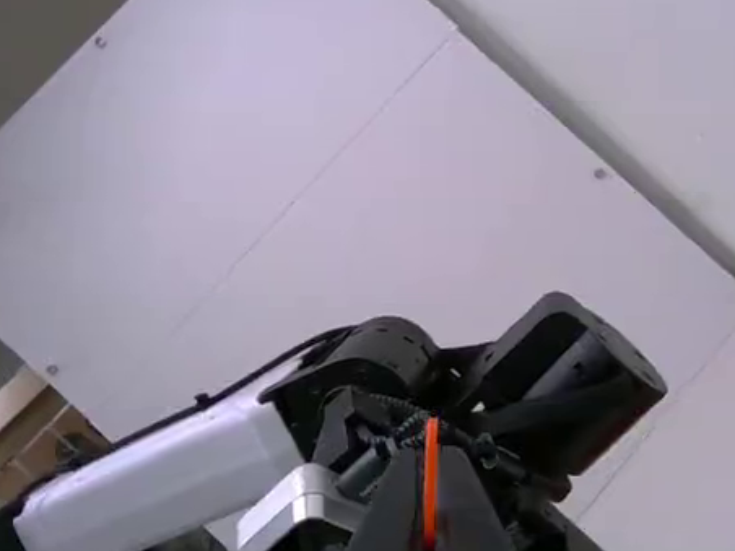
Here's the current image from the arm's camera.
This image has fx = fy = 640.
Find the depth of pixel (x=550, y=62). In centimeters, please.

It's roughly 85 centimeters from the lens.

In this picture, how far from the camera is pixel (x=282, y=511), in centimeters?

It's roughly 21 centimeters from the lens.

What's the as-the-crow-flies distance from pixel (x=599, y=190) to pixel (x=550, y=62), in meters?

I'd say 0.20 meters.

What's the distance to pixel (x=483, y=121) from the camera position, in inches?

Somewhere near 36 inches.

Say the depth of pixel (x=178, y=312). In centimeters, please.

Looks like 92 centimeters.

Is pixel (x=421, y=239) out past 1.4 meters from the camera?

No.

